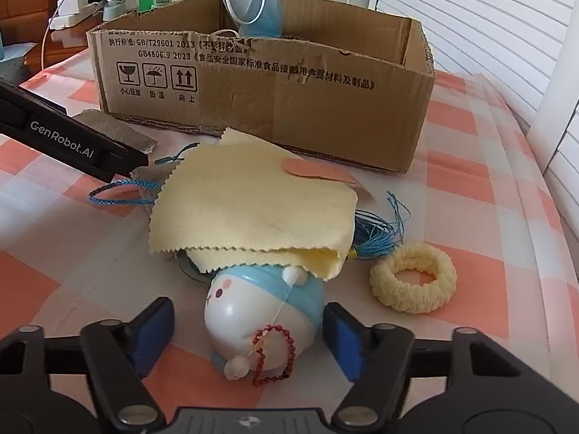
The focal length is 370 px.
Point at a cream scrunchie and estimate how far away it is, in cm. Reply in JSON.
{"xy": [413, 298], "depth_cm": 15.8}
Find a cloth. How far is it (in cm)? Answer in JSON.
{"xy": [229, 196], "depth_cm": 16.3}
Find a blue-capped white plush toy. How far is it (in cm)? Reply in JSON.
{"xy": [262, 314], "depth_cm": 12.0}
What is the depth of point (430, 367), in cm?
8.8
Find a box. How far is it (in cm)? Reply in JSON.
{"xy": [346, 84], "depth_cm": 20.9}
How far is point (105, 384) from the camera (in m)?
0.069
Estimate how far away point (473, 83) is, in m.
0.403
